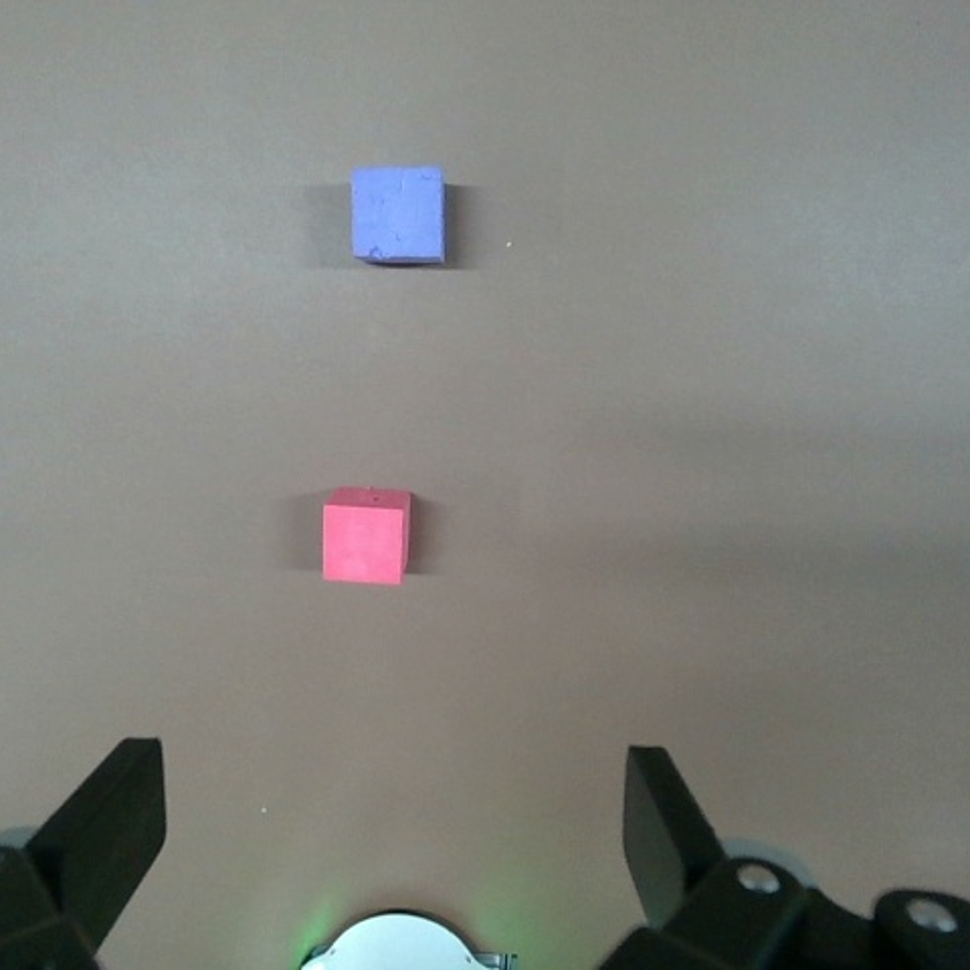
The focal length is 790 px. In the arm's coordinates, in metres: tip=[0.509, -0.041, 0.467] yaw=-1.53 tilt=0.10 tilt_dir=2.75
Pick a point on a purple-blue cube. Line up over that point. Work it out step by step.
Purple-blue cube: pixel (395, 201)
Where the gripper would land: (456, 466)
Offset right in the picture ≈ -0.035 m
Offset up in the picture ≈ 0.193 m
Picture right, in the arm's axes = (cos(yaw), sin(yaw)) = (cos(-1.53), sin(-1.53)) = (0.041, -0.999)
Picture up, in the arm's axes = (-sin(yaw), cos(yaw)) = (0.999, 0.041)
Move = offset right × picture right + offset up × picture up = -0.035 × (0.041, -0.999) + 0.193 × (0.999, 0.041) = (0.191, 0.043) m
Target = tip + move = (0.509, -0.041) + (0.191, 0.043) = (0.700, 0.002) m
Distance to move = √(0.191² + 0.043²) = 0.196 m
Lined up before the move (within 0.02 m)? 0.196 ≥ 0.02, so no
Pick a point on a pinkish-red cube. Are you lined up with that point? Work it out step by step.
Pinkish-red cube: pixel (364, 520)
Where the gripper would land: (456, 466)
Offset right in the picture ≈ -0.066 m
Offset up in the picture ≈ -0.029 m
Picture right, in the arm's axes = (cos(yaw), sin(yaw)) = (cos(-1.53), sin(-1.53)) = (0.041, -0.999)
Picture up, in the arm's axes = (-sin(yaw), cos(yaw)) = (0.999, 0.041)
Move = offset right × picture right + offset up × picture up = -0.066 × (0.041, -0.999) + (-0.029) × (0.999, 0.041) = (-0.032, 0.065) m
Target = tip + move = (0.509, -0.041) + (-0.032, 0.065) = (0.477, 0.024) m
Distance to move = √((-0.032)² + 0.065²) = 0.072 m
Lined up (within 0.02 m)? 0.072 ≥ 0.02, so no
